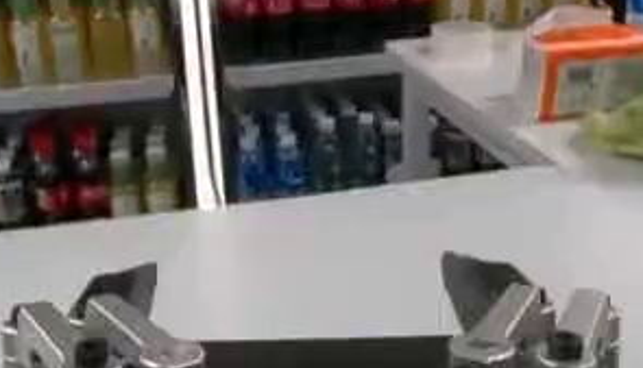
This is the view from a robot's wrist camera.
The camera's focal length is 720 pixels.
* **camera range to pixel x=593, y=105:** 86 centimetres
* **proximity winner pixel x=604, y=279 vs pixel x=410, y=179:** pixel x=604, y=279
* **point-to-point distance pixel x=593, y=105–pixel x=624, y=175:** 18 centimetres
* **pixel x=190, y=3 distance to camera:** 120 centimetres
